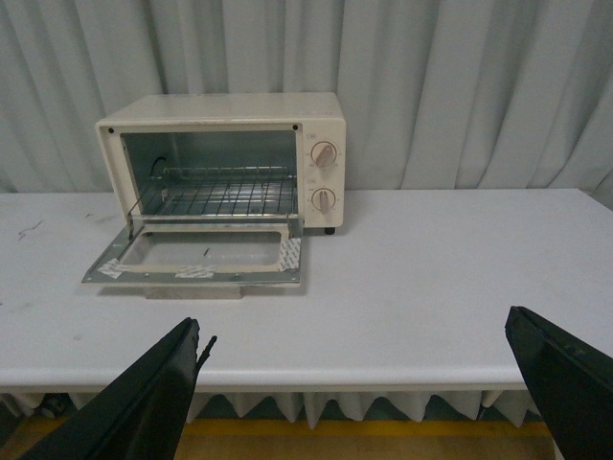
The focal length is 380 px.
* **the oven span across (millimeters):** 350
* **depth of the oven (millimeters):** 743
